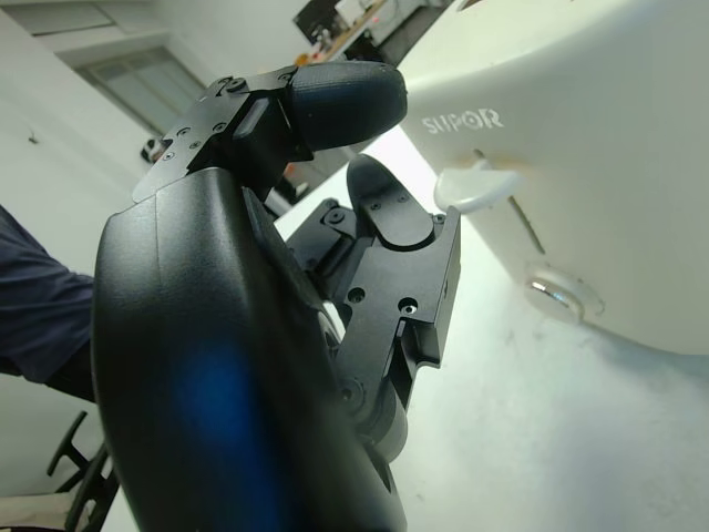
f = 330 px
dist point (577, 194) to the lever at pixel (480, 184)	1.2 in
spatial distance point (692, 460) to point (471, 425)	3.9 in
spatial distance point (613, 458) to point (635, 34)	6.5 in
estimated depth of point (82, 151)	82.6 in
